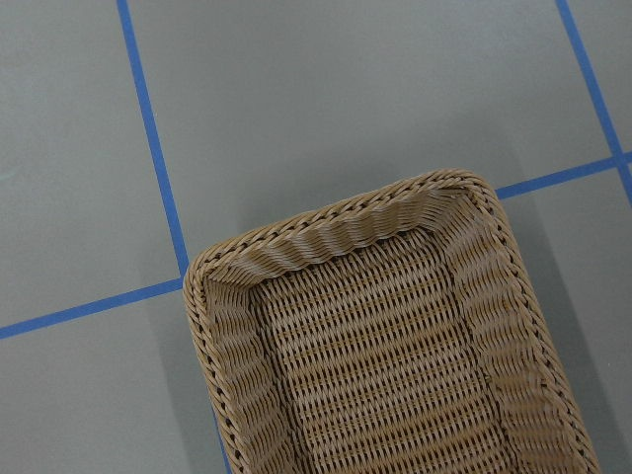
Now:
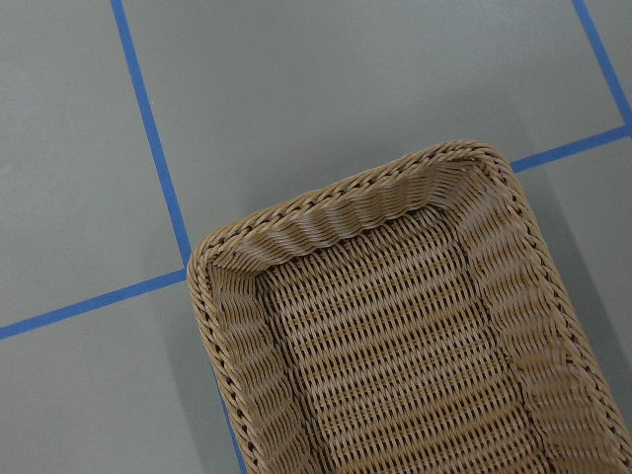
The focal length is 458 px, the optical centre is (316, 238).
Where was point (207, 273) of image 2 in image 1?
[203, 286]
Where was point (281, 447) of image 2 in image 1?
[267, 455]
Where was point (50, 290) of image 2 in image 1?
[50, 293]
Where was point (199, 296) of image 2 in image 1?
[194, 309]
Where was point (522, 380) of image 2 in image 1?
[500, 399]
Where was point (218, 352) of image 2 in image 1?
[210, 363]
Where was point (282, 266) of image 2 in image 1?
[275, 279]
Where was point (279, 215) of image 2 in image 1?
[274, 234]
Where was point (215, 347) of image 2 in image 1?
[207, 358]
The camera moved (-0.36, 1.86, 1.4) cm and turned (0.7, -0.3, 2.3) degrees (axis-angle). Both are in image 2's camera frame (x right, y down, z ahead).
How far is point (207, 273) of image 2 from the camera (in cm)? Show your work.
Match in image 1: (203, 286)
Lens distortion: small
With the camera's turn undone = (203, 286) rotated by (-0.7, 0.3, -2.3) degrees = (208, 296)
Shift in y = 296 - 273 = 23 px
Pixels from centre = 296 - 238 = 58 px
Depth = (focal length * move down - pixels from centre * move ahead) / shift = (458 * 1.86 - 58 * 1.4) / 23 = (851.88 - 81.2) / 23 = 770.68 / 23 = 33.5 cm
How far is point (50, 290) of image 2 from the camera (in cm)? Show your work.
Match in image 1: (50, 293)
Lens distortion: small
With the camera's turn undone = (50, 293) rotated by (-0.7, 0.3, -2.3) degrees = (55, 309)
Shift in y = 309 - 290 = 19 px
Pixels from centre = 309 - 238 = 71 px
Depth = (focal length * move down - pixels from centre * move ahead) / shift = (458 * 1.86 - 71 * 1.4) / 19 = (851.88 - 99.4) / 19 = 752.48 / 19 = 39.6 cm
